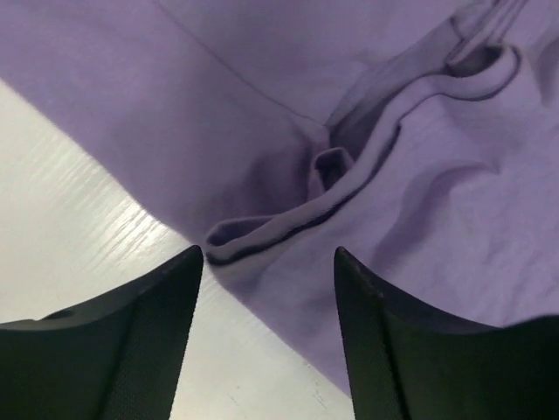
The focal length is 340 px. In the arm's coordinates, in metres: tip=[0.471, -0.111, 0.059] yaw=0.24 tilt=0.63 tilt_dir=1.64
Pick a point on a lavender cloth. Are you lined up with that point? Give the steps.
Lavender cloth: pixel (286, 133)
Spot straight below the gripper: (263, 244)
Gap right in the picture ~ 0.013 m
Gap up in the picture ~ 0.048 m
Picture right, in the arm's axes = (cos(yaw), sin(yaw)) = (cos(0.24), sin(0.24)) = (0.971, 0.238)
Picture up, in the arm's axes = (-sin(yaw), cos(yaw)) = (-0.238, 0.971)
Move = gap right * picture right + gap up * picture up = 0.013 * (0.971, 0.238) + 0.048 * (-0.238, 0.971) = (0.001, 0.050) m
Target = tip + move = (0.471, -0.111) + (0.001, 0.050) = (0.472, -0.061) m
Distance to move = sqrt(0.001**2 + 0.050**2) = 0.050 m
Lined up (within 0.02 m)? 0.050 >= 0.02, so no
